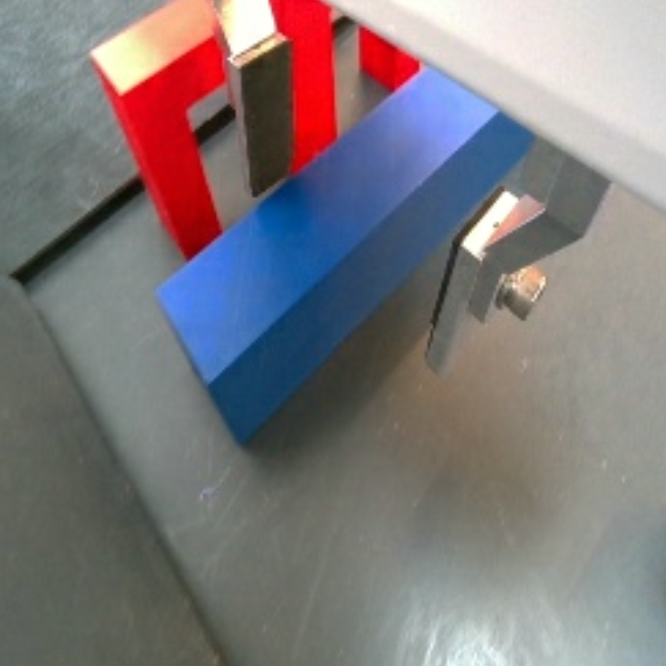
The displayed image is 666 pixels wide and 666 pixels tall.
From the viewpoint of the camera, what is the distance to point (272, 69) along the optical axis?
157mm

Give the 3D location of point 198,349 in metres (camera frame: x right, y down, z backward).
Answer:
(-0.042, 0.004, -0.134)

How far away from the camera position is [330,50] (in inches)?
7.71

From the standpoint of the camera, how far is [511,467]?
15.0cm

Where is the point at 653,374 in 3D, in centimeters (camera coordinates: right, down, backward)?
(11.9, 1.1, -16.1)

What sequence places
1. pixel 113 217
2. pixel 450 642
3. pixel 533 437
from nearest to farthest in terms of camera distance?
pixel 450 642 < pixel 533 437 < pixel 113 217

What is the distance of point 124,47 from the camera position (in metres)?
0.156

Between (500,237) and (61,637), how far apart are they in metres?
0.133

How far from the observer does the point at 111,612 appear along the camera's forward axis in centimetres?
11.4

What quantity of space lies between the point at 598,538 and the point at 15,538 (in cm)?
17.4

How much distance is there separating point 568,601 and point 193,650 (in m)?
0.112

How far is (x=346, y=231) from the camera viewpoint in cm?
15.1

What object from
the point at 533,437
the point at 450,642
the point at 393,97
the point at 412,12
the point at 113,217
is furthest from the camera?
the point at 113,217

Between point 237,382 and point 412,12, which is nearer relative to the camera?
point 412,12

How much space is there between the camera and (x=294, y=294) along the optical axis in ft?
0.462

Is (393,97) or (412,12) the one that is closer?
(412,12)

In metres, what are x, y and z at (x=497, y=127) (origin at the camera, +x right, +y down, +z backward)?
(0.068, -0.064, -0.179)

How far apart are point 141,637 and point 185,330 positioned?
0.220ft

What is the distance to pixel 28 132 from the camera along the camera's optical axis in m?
0.195

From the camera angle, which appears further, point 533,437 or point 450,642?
point 533,437

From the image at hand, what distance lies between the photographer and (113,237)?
0.692 ft

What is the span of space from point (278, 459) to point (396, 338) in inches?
2.33

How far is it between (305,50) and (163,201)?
0.258ft
